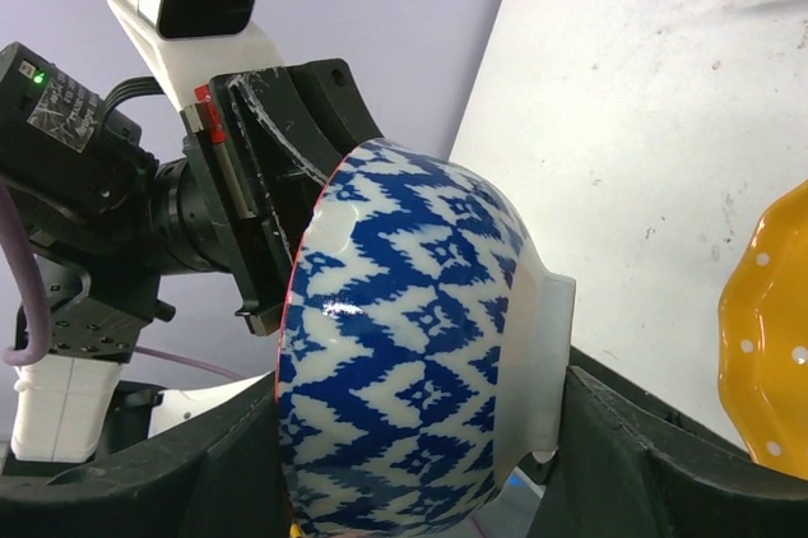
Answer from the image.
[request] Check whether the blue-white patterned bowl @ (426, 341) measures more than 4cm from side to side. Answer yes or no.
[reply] yes
